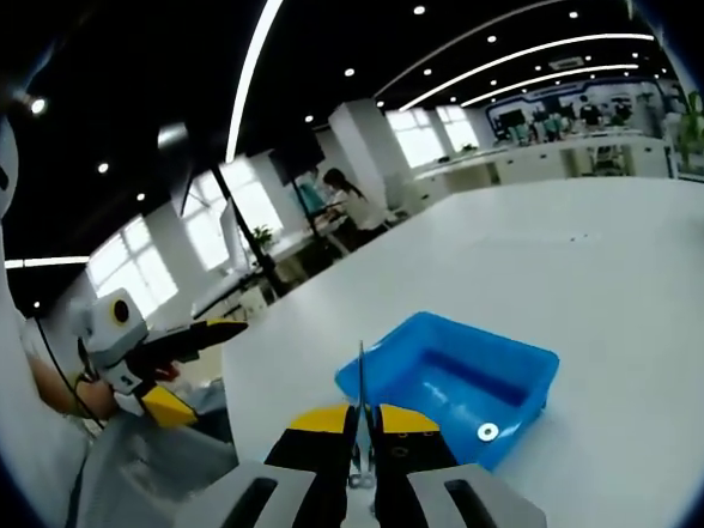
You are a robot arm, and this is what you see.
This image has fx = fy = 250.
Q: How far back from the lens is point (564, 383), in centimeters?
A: 14.2 cm
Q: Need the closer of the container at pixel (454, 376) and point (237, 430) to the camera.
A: the container at pixel (454, 376)
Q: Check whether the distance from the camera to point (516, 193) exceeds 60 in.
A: no
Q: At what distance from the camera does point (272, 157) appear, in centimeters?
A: 199.4 cm
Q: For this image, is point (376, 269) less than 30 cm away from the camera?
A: no
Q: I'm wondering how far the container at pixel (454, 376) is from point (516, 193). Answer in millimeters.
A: 781 mm
